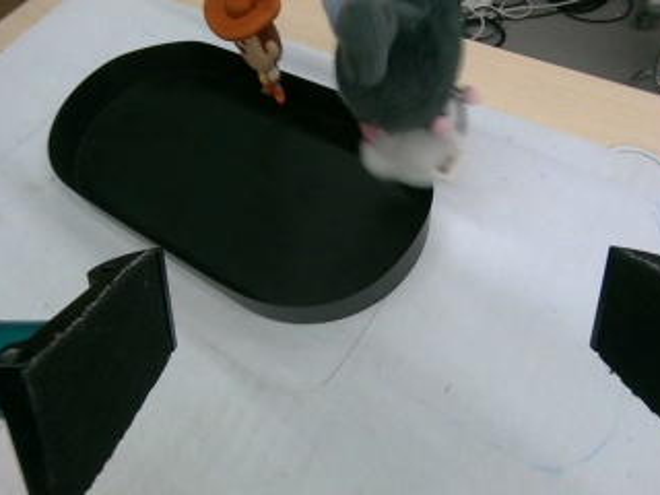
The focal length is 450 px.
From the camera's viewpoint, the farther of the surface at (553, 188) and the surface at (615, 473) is the surface at (553, 188).
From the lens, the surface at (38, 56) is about 0.43 m away.
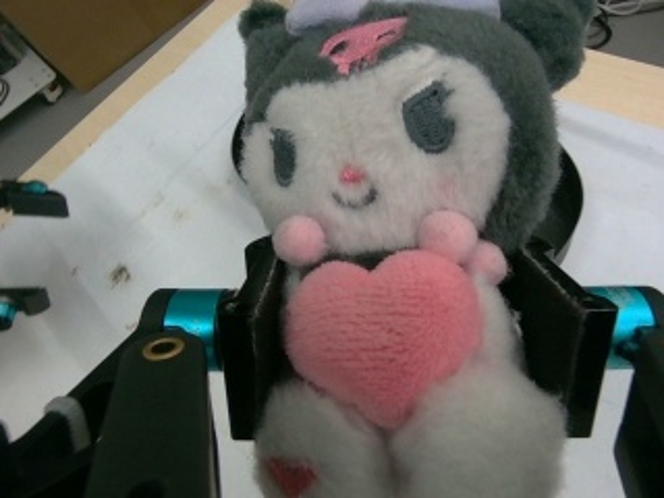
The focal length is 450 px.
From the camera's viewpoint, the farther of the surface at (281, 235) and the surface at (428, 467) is the surface at (281, 235).
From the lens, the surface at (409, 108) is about 0.08 m away.
